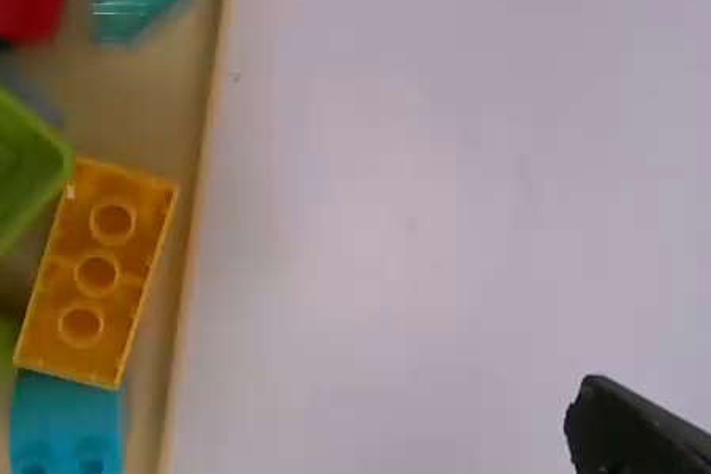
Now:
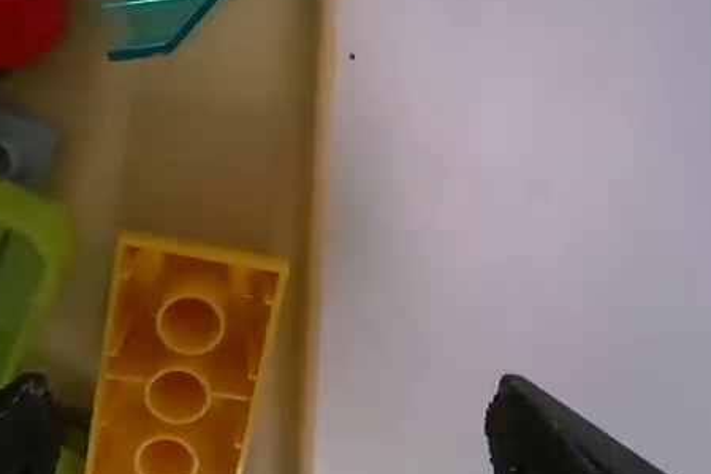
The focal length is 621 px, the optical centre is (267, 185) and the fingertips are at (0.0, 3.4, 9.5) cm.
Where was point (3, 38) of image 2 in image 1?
[20, 20]
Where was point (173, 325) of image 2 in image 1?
[100, 224]
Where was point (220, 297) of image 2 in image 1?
[134, 206]
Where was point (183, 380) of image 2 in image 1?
[101, 265]
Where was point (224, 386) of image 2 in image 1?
[128, 272]
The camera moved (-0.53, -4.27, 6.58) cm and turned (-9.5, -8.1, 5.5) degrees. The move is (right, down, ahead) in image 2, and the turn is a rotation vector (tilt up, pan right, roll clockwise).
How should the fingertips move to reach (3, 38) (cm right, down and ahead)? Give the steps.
In image 1: (20, 20)
Lens distortion: small
With the camera's turn undone = (20, 20) rotated by (9.5, 8.1, -5.5) degrees = (87, -64)
Shift in y = -64 - 38 = -102 px
Pixels from centre = -64 - 185 = -249 px
Depth = (focal length * move down - pixels from centre * move ahead) / shift = (621 * (-4.27) - (-249) * 6.58) / (-102) = (-2651.67 - (-1638.42)) / (-102) = -1013.25 / (-102) = 9.9 cm
Right of the camera = (x - centre x) * depth / focal length = (3 - 267) * 9.9 / 621 = -4.2 cm
Down from the camera = (y - centre y) * depth / focal length = (38 - 185) * 9.9 / 621 = -2.3 cm
Offset = (right, down, depth) - fingertips = (-4.2, -2.3, 9.9) - (0.0, 3.4, 9.5) = (-4.2, -5.7, 0.4) cm
Between the fingers? no
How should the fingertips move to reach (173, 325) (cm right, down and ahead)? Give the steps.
In image 1: (100, 224)
Lens distortion: small
With the camera's turn undone = (100, 224) rotated by (9.5, 8.1, -5.5) degrees = (191, 132)
Shift in y = 132 - 325 = -193 px
Pixels from centre = 132 - 185 = -53 px
Depth = (focal length * move down - pixels from centre * move ahead) / shift = (621 * (-4.27) - (-53) * 6.58) / (-193) = (-2651.67 - (-348.74)) / (-193) = -2302.93 / (-193) = 11.9 cm
Right of the camera = (x - centre x) * depth / focal length = (173 - 267) * 11.9 / 621 = -1.8 cm
Down from the camera = (y - centre y) * depth / focal length = (325 - 185) * 11.9 / 621 = 2.7 cm
Offset = (right, down, depth) - fingertips = (-1.8, 2.7, 11.9) - (0.0, 3.4, 9.5) = (-1.8, -0.7, 2.4) cm
Between the fingers? no
